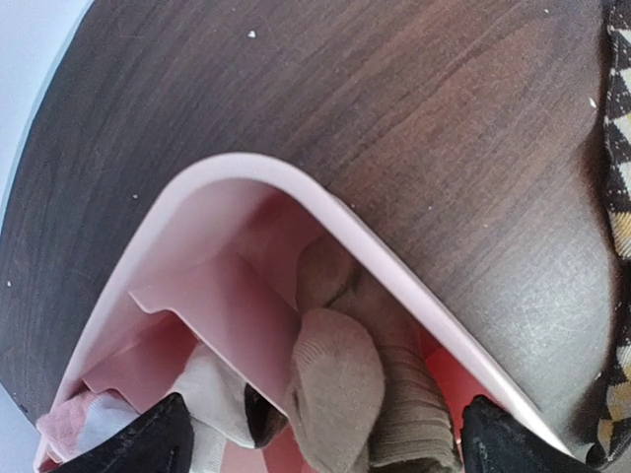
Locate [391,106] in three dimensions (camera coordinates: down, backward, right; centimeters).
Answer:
(-6.4, -14.0, 3.1)

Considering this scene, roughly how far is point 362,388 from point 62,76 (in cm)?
26.5

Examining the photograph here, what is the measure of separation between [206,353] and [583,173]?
0.19 metres

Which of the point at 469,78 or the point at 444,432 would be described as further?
the point at 469,78

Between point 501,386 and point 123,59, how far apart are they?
0.782 feet

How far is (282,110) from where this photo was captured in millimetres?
148

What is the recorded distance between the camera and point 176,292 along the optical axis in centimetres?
10.6

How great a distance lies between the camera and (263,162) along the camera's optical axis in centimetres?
6.9

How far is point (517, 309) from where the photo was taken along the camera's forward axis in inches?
5.86

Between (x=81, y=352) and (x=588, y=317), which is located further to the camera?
(x=588, y=317)

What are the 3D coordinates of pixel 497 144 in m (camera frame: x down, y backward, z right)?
(-0.048, -0.135, 0.080)

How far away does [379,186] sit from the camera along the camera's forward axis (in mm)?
149

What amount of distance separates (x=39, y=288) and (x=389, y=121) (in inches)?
11.26

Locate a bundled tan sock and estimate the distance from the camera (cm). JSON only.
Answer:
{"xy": [339, 385], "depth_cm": 8.3}

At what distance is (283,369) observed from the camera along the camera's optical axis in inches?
4.58

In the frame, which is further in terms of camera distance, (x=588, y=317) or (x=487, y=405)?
(x=588, y=317)

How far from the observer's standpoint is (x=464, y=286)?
15.1 cm

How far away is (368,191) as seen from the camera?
0.491 feet
